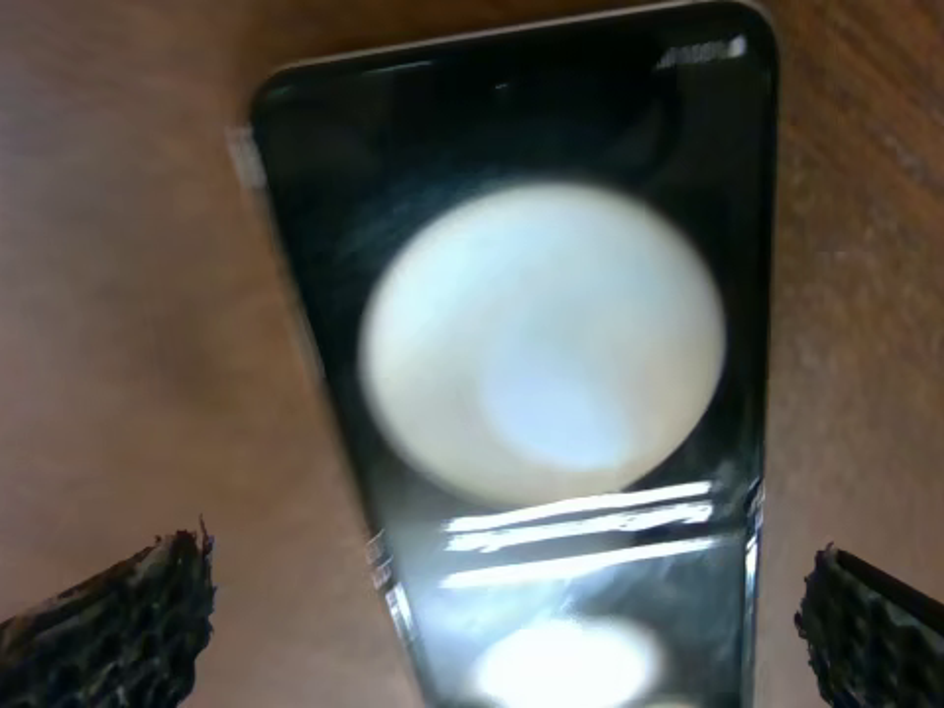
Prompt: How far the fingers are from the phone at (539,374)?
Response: 32 mm

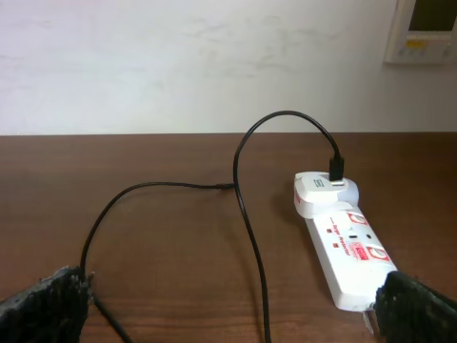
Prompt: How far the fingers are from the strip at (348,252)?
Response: 238 mm

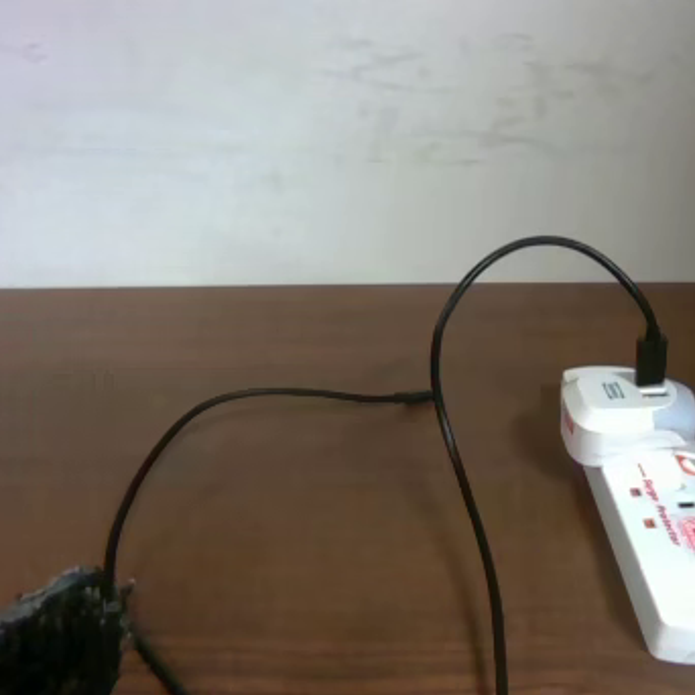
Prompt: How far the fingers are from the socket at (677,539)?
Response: 238 mm

